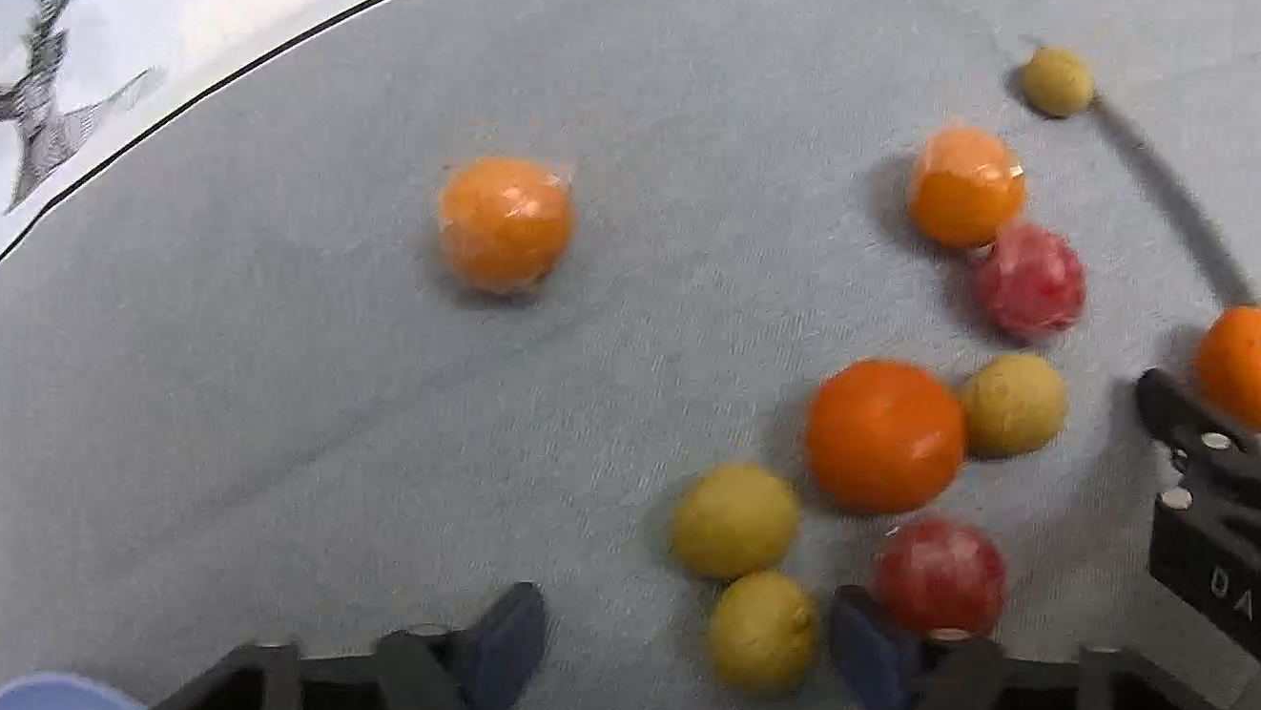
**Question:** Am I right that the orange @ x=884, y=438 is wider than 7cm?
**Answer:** Nope.

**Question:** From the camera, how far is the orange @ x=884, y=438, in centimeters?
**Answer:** 15.2cm.

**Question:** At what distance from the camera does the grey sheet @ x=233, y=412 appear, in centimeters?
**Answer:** 18.4cm.

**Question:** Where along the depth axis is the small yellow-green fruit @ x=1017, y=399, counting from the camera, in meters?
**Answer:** 0.158m.

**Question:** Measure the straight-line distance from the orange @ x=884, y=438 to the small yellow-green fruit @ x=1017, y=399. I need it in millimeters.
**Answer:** 37mm.

